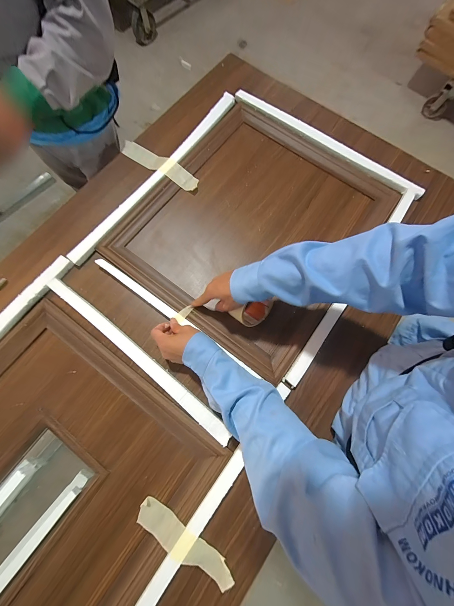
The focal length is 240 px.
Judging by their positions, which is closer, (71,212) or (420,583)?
(420,583)

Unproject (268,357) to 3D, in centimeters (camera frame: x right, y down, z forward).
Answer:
(9.0, 11.9, 52.1)

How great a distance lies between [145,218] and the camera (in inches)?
23.75

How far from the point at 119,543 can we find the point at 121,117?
2361 millimetres

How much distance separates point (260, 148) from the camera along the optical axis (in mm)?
673

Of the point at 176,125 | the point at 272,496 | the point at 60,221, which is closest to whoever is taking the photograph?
the point at 272,496

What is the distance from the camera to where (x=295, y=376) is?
0.503 m

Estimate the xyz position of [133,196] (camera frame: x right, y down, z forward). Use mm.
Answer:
(-234, -268, 599)

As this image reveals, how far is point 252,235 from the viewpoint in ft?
1.971

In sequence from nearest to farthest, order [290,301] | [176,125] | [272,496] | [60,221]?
[272,496] → [290,301] → [60,221] → [176,125]

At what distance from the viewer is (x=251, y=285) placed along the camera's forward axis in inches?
15.75

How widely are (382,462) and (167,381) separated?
37.3cm

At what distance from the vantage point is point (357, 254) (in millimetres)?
320

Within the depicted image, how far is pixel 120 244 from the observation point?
575 millimetres

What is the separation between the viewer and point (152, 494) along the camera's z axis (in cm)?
45.0

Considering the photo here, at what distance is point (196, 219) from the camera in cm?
60.9

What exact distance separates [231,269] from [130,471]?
0.464 m

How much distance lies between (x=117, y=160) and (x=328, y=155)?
0.575 meters

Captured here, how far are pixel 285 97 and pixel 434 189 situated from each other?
51.0cm

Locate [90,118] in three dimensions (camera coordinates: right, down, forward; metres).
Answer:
(-0.390, -0.529, 0.685)

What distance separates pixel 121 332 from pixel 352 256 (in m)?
0.460

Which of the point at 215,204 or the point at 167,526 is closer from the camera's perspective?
the point at 167,526
